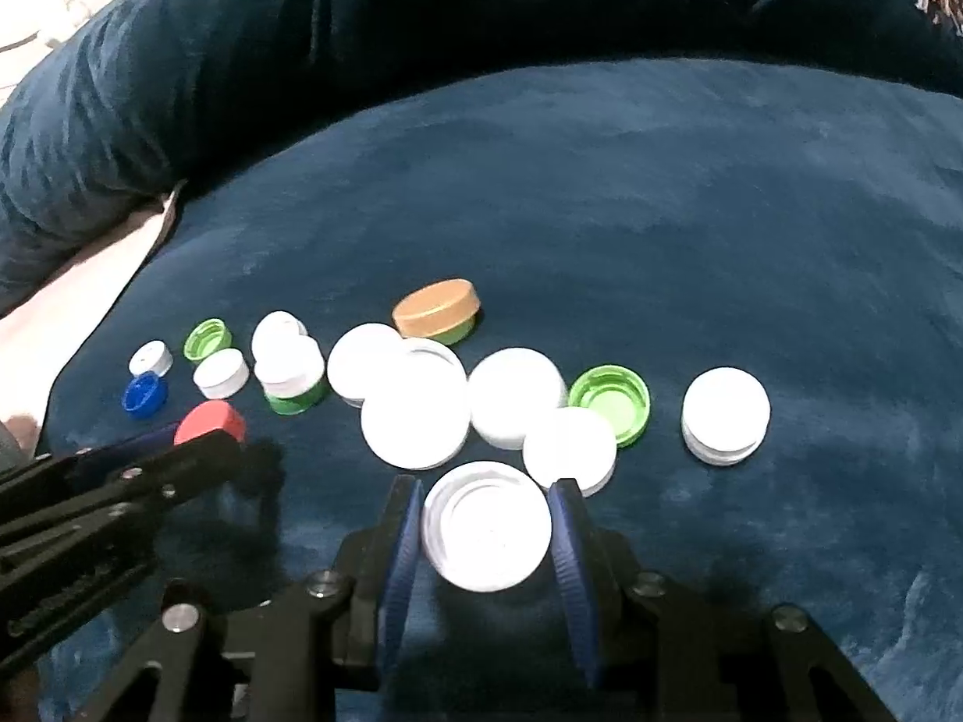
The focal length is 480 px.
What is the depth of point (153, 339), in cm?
29.9
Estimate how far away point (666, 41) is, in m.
0.365
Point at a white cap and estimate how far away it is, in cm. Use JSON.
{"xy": [488, 527], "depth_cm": 11.5}
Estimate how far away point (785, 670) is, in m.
0.053
